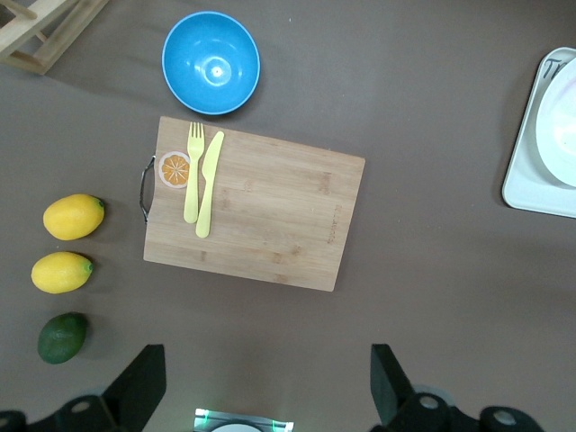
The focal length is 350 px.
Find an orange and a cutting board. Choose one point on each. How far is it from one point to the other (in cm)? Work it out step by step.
Orange: at (175, 162), depth ≈ 54.9 cm
Cutting board: at (284, 198), depth ≈ 57.7 cm
Offset in the image plane ≈ 18.1 cm
Depth offset = 57.7 − 54.9 = 2.8 cm
Total distance = √(offset in the image plane² + depth offset²) = √(18.1² + 2.8²) = 18.3 cm
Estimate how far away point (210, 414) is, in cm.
67.2
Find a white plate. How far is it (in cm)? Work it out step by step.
Position in the image: (556, 112)
Opposite edges: (555, 76), (555, 176)
Apparent span = 176 − 76 = 100 px
Real span ≈ 16.6 cm
Distance from the camera = focal length × real span ÷ apparent span = 350 × 16.6 ÷ 100 = 58.1 cm
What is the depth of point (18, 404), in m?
0.638
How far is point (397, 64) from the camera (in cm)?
55.4
